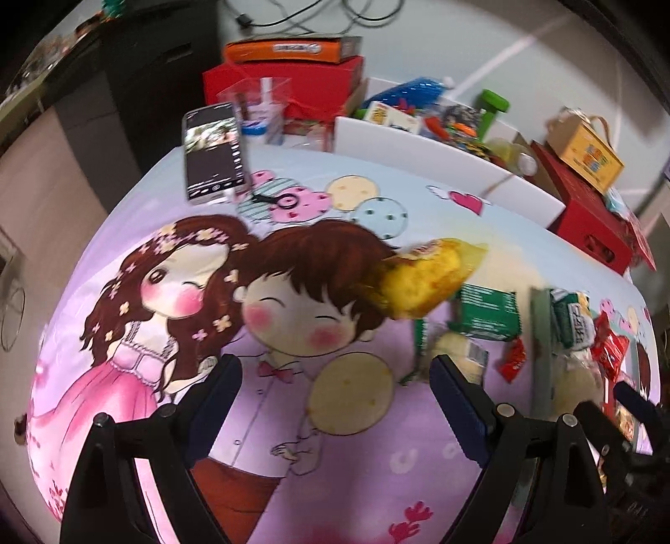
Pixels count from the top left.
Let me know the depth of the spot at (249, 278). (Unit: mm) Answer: 207mm
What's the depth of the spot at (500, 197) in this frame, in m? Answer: 0.329m
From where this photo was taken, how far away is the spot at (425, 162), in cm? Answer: 32.8cm
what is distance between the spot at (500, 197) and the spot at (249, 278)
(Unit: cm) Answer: 38.2cm
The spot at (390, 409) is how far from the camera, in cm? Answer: 17.2cm
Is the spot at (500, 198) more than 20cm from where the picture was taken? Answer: Yes
